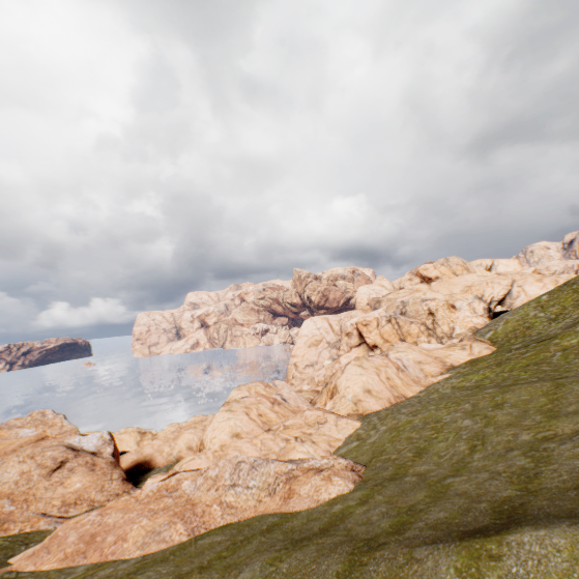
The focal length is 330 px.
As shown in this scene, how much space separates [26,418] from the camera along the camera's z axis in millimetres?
59986

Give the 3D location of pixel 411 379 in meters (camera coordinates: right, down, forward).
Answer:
(15.48, 11.58, 41.54)

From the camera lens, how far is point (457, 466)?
1538cm

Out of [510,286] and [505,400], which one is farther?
[510,286]

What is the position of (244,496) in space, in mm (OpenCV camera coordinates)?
(-2412, 11300, 17566)

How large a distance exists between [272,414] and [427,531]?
27.6 meters

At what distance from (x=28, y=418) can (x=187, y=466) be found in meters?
54.4

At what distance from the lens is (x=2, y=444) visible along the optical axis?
1469 inches

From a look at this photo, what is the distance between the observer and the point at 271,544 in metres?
12.1

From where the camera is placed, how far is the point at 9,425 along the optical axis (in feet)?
190

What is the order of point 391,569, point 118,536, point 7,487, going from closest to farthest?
point 391,569
point 118,536
point 7,487

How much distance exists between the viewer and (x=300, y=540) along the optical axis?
1171 cm

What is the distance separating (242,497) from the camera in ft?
57.5

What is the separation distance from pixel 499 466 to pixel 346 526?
6.99 metres

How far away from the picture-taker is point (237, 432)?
3138 centimetres

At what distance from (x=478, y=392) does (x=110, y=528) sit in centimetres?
2710

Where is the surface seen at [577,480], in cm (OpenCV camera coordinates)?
(895, 596, 1007)

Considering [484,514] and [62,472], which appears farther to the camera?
[62,472]

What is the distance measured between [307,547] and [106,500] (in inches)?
979

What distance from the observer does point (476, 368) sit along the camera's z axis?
134ft

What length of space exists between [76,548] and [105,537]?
1.39 meters

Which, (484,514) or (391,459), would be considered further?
(391,459)

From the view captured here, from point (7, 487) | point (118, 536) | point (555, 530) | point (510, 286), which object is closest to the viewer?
point (555, 530)
